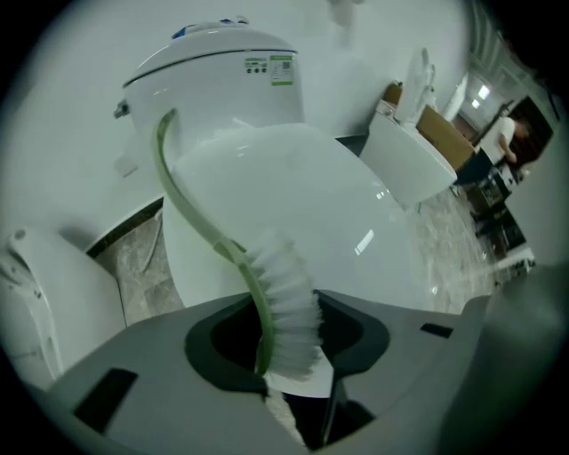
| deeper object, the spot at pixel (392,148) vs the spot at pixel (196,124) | spot at pixel (392,148) |
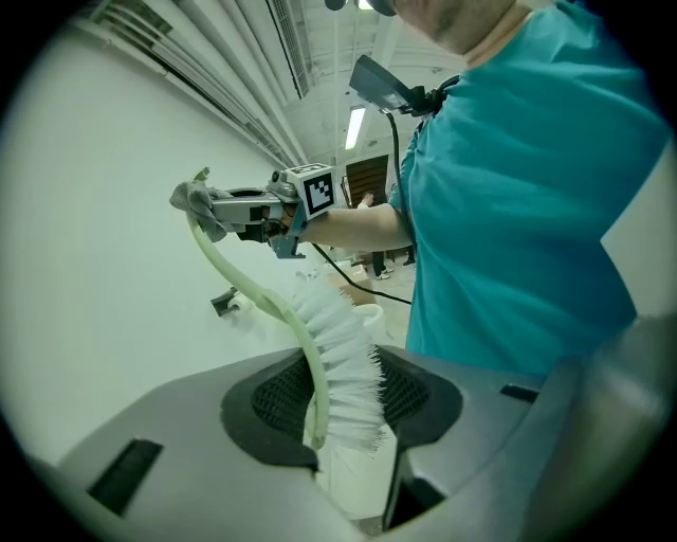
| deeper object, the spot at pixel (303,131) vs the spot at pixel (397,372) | spot at pixel (303,131) |
